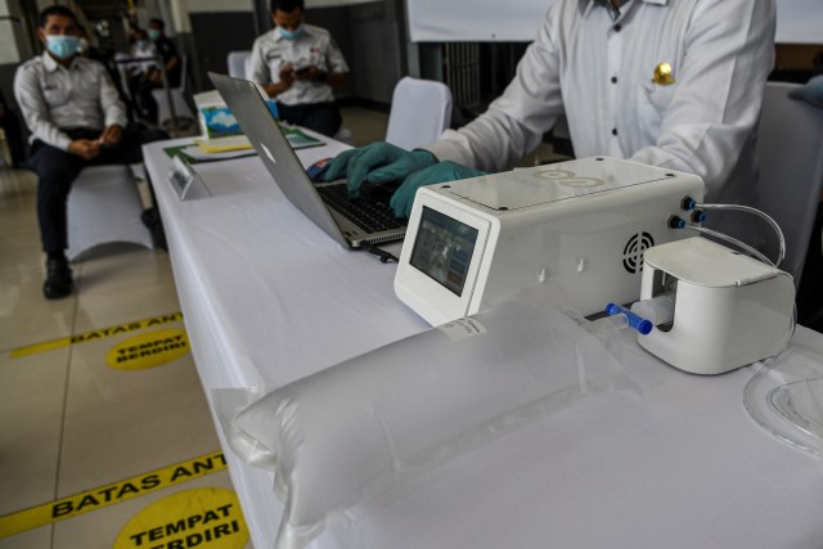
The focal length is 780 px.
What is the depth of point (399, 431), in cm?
61.1
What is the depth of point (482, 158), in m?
1.276
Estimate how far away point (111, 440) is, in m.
1.401
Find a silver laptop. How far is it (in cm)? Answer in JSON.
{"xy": [298, 183], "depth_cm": 93.7}
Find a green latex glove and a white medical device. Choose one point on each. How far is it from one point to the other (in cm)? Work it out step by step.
Green latex glove: at (377, 165), depth ≈ 109.4 cm
White medical device: at (539, 237), depth ≈ 71.9 cm
Offset in the image plane ≈ 20.4 cm
Depth offset = 109.4 − 71.9 = 37.5 cm
Distance = √(offset in the image plane² + depth offset²) = √(20.4² + 37.5²) = 42.7 cm
